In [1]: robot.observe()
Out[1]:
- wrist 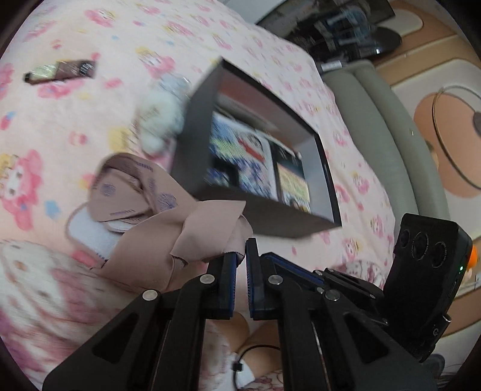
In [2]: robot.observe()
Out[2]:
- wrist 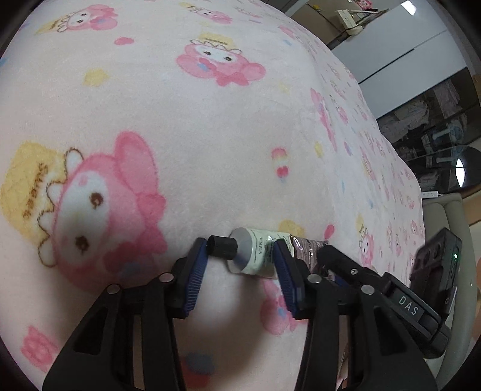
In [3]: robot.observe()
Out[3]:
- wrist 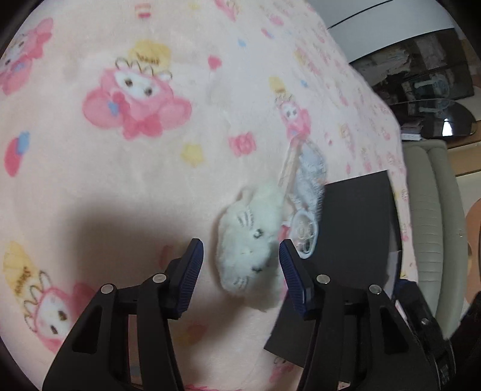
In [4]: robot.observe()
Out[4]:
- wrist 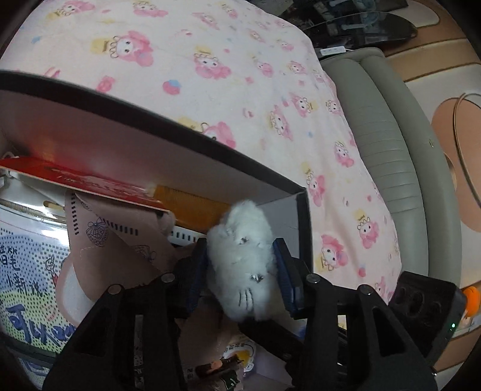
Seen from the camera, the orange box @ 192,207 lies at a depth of 17 centimetres.
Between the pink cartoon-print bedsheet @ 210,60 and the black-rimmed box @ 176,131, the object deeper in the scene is the pink cartoon-print bedsheet.
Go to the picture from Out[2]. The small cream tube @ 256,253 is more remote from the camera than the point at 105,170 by 3 centimetres.
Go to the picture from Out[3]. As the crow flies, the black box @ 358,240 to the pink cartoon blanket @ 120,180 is 22 centimetres.
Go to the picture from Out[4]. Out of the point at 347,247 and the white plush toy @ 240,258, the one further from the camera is the point at 347,247.
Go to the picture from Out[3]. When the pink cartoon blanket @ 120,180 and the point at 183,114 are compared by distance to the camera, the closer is the pink cartoon blanket @ 120,180.
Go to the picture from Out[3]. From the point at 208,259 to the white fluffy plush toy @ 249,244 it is 3 centimetres.
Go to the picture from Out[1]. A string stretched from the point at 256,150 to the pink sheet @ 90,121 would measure 27 centimetres.
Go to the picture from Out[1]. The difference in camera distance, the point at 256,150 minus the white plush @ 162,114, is 12 centimetres.
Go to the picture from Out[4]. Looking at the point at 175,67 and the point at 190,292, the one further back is the point at 175,67.
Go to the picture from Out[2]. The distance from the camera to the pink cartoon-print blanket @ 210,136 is 11 centimetres.
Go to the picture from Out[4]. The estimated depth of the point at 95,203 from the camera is 9 centimetres.
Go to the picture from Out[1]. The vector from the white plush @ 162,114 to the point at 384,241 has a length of 79 centimetres.
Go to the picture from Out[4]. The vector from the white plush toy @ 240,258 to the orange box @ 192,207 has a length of 9 centimetres.
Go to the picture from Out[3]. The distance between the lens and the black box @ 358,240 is 16 centimetres.
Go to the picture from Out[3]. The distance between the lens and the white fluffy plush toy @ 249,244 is 14 centimetres.
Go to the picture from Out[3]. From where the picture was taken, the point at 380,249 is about 14 centimetres away.
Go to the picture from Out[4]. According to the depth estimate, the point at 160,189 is 15 centimetres from the camera.
